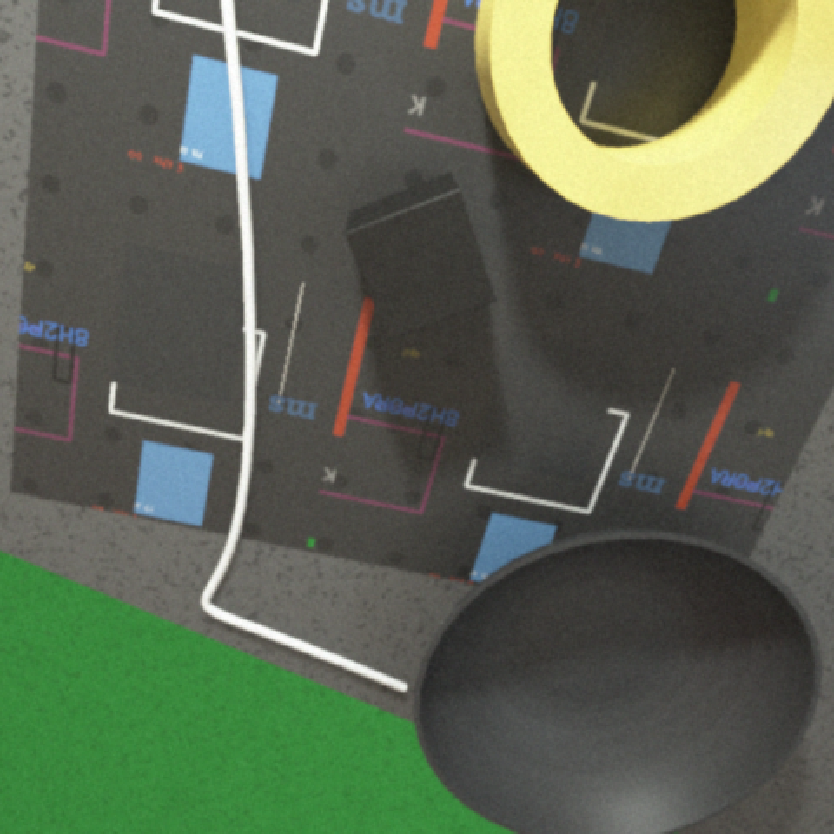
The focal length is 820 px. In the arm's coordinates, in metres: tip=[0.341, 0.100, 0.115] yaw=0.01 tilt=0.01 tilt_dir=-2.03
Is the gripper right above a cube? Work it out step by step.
Cube: pixel (419, 256)
Going straight down, the gripper lands at: (386, 257)
Error right in the picture ≈ 0.011 m
Error up in the picture ≈ 0.001 m
Picture right, in the arm's axes = (cos(yaw), sin(yaw)) = (cos(0.01), sin(0.01)) = (1.000, 0.010)
Picture up, in the arm's axes = (-sin(yaw), cos(yaw)) = (-0.010, 1.000)
Move = error right * picture right + error up * picture up = 0.011 * (1.000, 0.010) + 0.001 * (-0.010, 1.000) = (0.011, 0.001) m
Goal = tip + move = (0.341, 0.100) + (0.011, 0.001) = (0.352, 0.101) m
Distance to move = sqrt(0.011^2 + 0.001^2) = 0.011 m
Lined up (within 0.02 m)? 0.011 < 0.02, so yes
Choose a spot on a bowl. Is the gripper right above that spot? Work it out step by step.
Bowl: pixel (617, 685)
Going straight down, the gripper lands at: (386, 257)
Error right in the picture ≈ 0.113 m
Error up in the picture ≈ -0.229 m
Picture right, in the arm's axes = (cos(yaw), sin(yaw)) = (cos(0.01), sin(0.01)) = (1.000, 0.010)
Picture up, in the arm's axes = (-sin(yaw), cos(yaw)) = (-0.010, 1.000)
Move = error right * picture right + error up * picture up = 0.113 * (1.000, 0.010) + (-0.229) * (-0.010, 1.000) = (0.115, -0.228) m
Goal = tip + move = (0.341, 0.100) + (0.115, -0.228) = (0.456, -0.128) m
Distance to move = sqrt(0.115^2 + (-0.228)^2) = 0.255 m
Lined up (within 0.02 m)? 0.255 >= 0.02, so no
